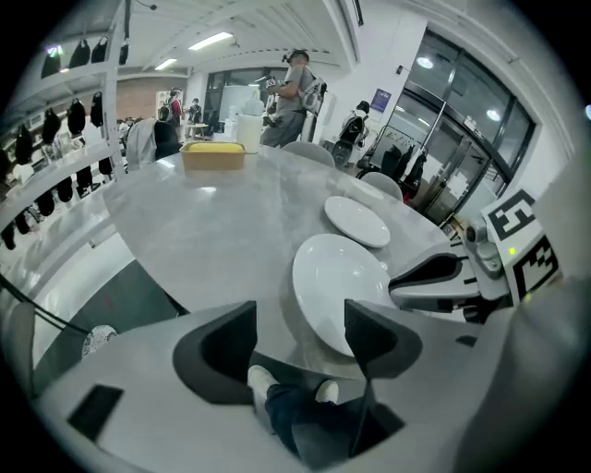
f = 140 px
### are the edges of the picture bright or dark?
dark, especially the corners

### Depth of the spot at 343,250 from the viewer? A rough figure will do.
Around 202 millimeters.

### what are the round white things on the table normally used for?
serving or eating food

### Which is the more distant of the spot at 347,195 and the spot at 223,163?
The spot at 347,195.

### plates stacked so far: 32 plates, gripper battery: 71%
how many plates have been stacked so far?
32 plates have been stacked so far.

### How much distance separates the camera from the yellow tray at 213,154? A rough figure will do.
Around 270 millimeters.

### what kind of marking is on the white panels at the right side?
black and white blocky squares, like marker tags

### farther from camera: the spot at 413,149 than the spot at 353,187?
Yep.

